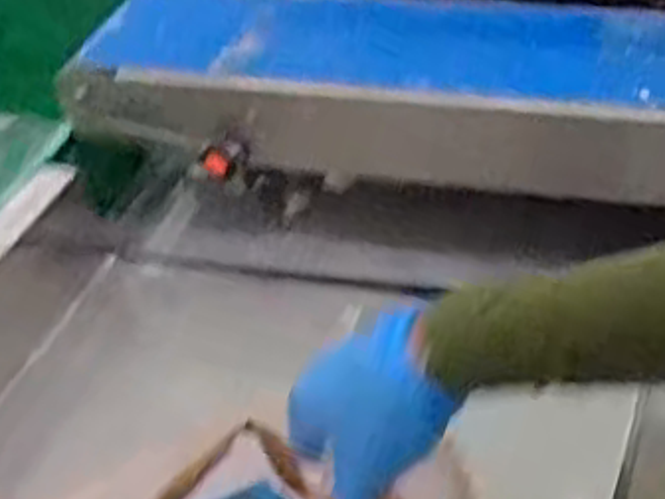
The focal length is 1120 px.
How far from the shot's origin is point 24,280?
967mm

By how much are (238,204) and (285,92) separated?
13.2 centimetres

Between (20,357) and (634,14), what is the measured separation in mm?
576

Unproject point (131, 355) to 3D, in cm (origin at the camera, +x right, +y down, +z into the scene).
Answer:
(-16.0, 8.6, 93.4)

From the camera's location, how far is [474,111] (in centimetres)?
84.4

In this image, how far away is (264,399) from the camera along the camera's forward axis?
88.9 centimetres

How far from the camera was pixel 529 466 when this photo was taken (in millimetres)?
715

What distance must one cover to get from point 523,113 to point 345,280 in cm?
20.6

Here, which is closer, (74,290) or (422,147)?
(422,147)

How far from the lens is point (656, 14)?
2.910ft

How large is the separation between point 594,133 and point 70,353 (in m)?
0.453

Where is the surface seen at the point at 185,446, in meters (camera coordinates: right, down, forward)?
(-0.112, 0.152, 0.881)

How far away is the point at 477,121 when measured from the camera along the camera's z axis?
2.783ft

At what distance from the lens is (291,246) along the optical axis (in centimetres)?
95.2

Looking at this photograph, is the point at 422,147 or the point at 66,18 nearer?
the point at 422,147

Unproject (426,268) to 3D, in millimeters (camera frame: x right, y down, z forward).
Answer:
(77, 15, 923)

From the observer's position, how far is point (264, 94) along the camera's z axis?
895mm

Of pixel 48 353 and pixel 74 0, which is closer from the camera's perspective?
pixel 48 353

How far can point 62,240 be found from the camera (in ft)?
3.217

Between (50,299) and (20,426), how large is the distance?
11.6cm

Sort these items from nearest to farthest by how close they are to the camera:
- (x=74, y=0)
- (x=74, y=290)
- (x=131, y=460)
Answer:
(x=131, y=460) < (x=74, y=290) < (x=74, y=0)

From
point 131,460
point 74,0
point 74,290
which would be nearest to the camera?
point 131,460

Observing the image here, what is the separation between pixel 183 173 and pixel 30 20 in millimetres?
448
